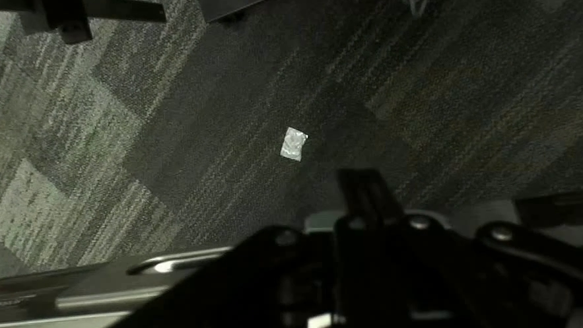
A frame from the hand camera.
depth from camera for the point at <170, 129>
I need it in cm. Roughly 126 cm
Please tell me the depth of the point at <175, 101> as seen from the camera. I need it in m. Roughly 1.25 m
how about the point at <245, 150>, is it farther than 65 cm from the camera Yes
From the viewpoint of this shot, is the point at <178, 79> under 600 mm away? No
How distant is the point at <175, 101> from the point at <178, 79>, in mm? Roughly 57 mm
